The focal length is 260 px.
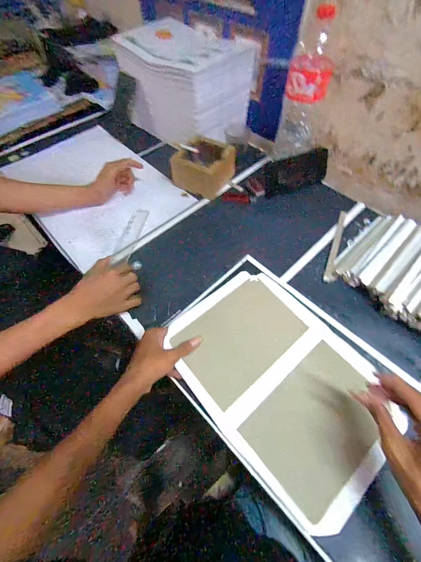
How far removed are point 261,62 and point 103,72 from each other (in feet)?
1.79

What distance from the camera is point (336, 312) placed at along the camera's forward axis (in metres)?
0.49

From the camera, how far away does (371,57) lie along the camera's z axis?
0.51 meters

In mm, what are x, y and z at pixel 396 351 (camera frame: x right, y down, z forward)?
(316, 120, 438)

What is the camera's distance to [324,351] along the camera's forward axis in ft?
1.47

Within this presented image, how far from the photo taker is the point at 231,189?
2.193 feet

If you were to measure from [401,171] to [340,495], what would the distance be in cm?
64.6

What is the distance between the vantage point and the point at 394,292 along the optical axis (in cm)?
45.8

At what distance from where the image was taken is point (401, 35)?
463 mm

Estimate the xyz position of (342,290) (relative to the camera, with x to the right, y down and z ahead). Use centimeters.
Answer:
(25.5, 1.8, 50.0)

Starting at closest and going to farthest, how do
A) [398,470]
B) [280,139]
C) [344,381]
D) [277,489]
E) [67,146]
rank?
[398,470] → [277,489] → [344,381] → [280,139] → [67,146]

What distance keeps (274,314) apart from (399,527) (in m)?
0.32

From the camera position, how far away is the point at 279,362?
446mm

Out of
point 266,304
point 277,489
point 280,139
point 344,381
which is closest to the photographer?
point 277,489

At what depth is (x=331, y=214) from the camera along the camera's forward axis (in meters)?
0.62

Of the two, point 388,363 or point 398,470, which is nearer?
point 398,470

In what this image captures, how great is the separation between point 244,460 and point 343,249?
44.7 cm

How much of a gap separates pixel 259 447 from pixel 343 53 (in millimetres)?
769

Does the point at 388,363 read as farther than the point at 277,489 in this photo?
Yes

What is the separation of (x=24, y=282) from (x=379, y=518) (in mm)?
739

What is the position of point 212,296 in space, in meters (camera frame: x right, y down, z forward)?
(0.004, 0.029, 0.493)

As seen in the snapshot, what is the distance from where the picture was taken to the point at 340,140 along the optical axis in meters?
0.64

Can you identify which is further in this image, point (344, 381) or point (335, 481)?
point (344, 381)
